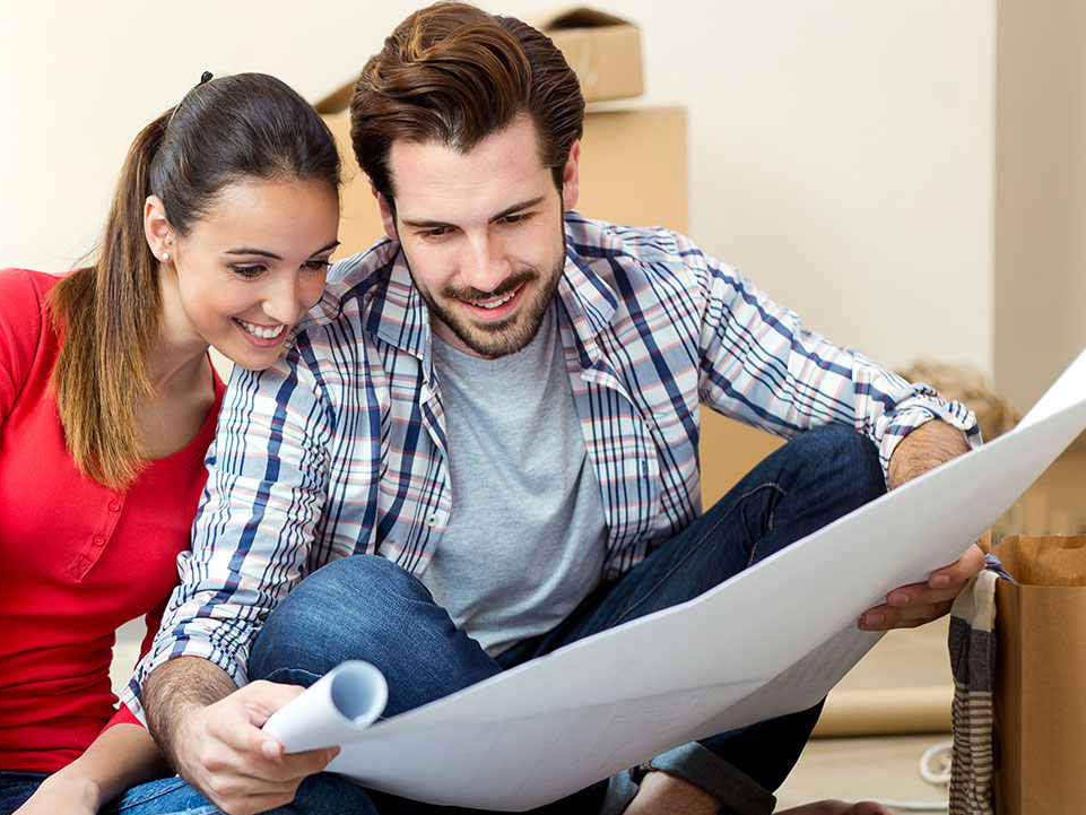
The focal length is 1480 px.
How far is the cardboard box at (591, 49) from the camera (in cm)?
242.0
